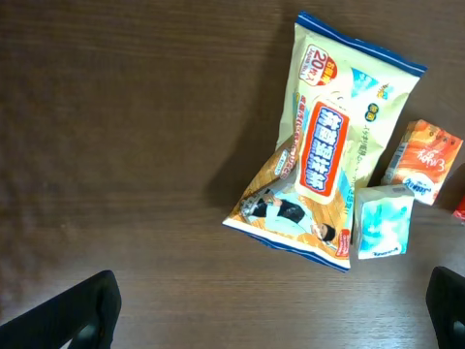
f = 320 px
TCP delta to the snack packet near x=351, y=80: 73 mm right; 20 mm up; 242 mm forward
the small packet near x=424, y=156 ahead of fingertips along the tool axis: 224 mm
the small packet near x=424, y=156 side-to-side offset from the gripper axis: 151 mm right
